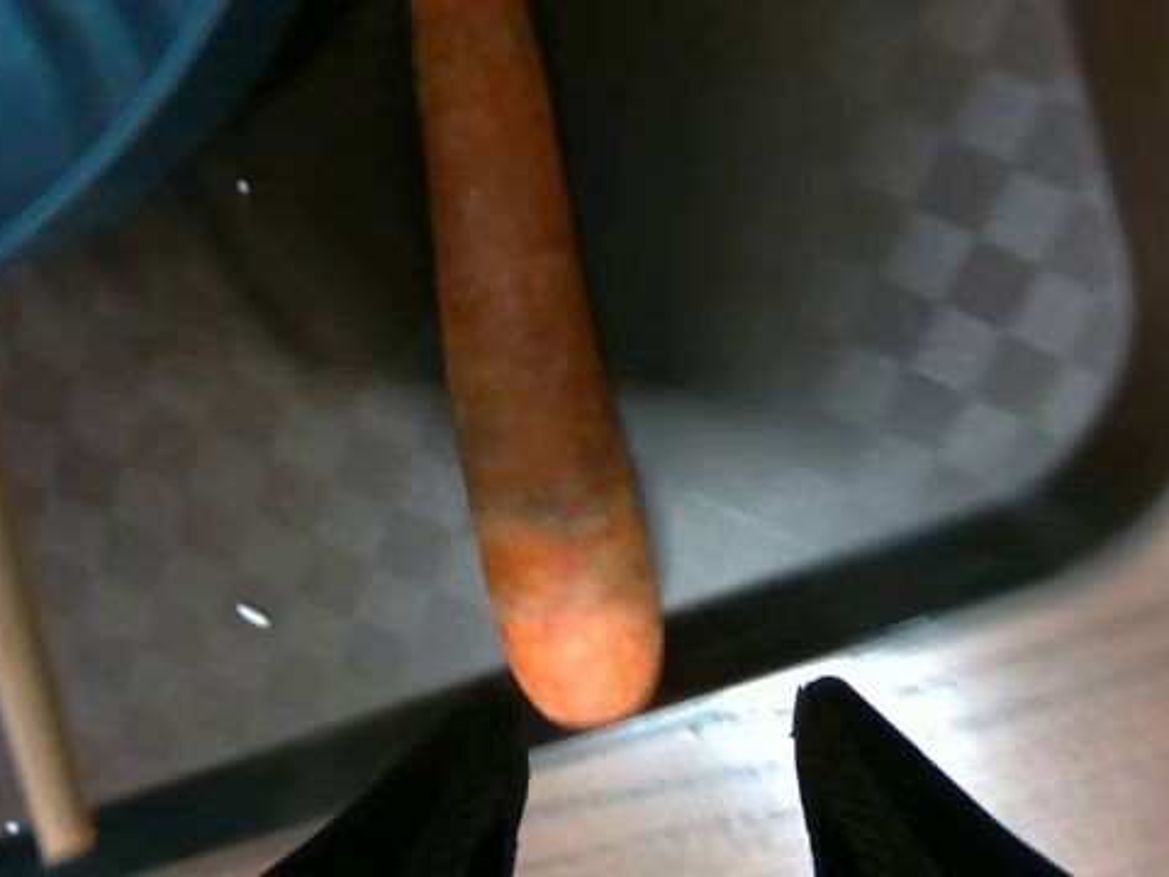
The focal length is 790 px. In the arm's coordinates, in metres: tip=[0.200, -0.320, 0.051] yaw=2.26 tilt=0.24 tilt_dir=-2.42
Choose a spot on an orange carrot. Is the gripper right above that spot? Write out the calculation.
Orange carrot: at (544, 454)
Where the gripper would land: (646, 606)
Offset right in the picture ≈ -0.016 m
Offset up in the picture ≈ 0.025 m
Picture right, in the arm's axes = (cos(yaw), sin(yaw)) = (cos(2.26), sin(2.26)) = (-0.636, 0.772)
Picture up, in the arm's axes = (-sin(yaw), cos(yaw)) = (-0.772, -0.636)
Move = offset right × picture right + offset up × picture up = -0.016 × (-0.636, 0.772) + 0.025 × (-0.772, -0.636) = (-0.009, -0.028) m
New position = tip + move = (0.200, -0.320) + (-0.009, -0.028) = (0.191, -0.348) m
Length of the move = √((-0.009)² + (-0.028)²) = 0.029 m
Lined up (within 0.02 m)? 0.029 ≥ 0.02, so no
